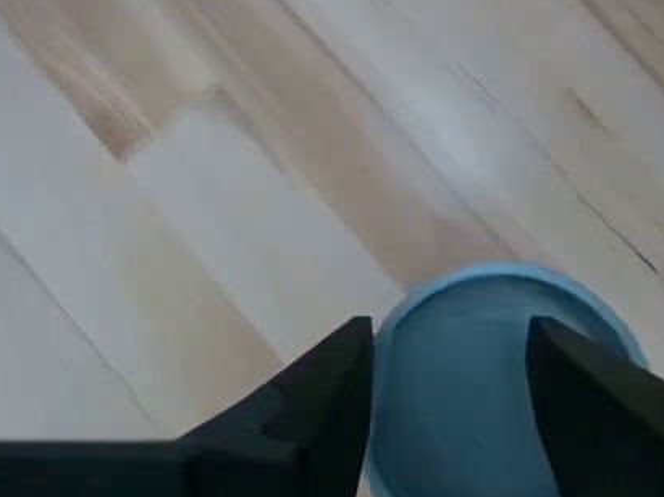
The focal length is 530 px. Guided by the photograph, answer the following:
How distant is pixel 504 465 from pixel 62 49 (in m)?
0.204

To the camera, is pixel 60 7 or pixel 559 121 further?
pixel 60 7

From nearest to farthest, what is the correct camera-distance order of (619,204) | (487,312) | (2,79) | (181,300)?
1. (487,312)
2. (619,204)
3. (181,300)
4. (2,79)

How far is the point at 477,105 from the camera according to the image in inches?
7.02

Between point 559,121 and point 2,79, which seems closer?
point 559,121

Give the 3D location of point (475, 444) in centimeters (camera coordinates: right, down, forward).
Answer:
(3.3, 4.5, 11.6)

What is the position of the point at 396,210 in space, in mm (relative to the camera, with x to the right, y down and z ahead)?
(22, -13, 179)

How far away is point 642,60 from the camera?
17.1cm

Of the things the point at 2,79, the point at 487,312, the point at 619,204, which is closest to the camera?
the point at 487,312

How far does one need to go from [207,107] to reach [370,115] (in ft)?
0.191

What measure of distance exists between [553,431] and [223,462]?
7.0 cm

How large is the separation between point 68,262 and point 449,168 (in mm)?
136

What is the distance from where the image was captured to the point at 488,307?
0.394 ft

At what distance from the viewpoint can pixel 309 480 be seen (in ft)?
0.191

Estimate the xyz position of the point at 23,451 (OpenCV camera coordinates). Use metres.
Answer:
(-0.021, 0.014, 0.038)

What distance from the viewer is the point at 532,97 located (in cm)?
17.6

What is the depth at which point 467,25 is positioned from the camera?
183 millimetres

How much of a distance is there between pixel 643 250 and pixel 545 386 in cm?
10.1

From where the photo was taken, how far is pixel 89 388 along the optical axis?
188 millimetres

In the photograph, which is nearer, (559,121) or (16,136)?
(559,121)

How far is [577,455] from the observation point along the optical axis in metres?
0.078

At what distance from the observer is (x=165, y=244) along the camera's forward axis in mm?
190

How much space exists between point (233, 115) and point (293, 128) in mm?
22
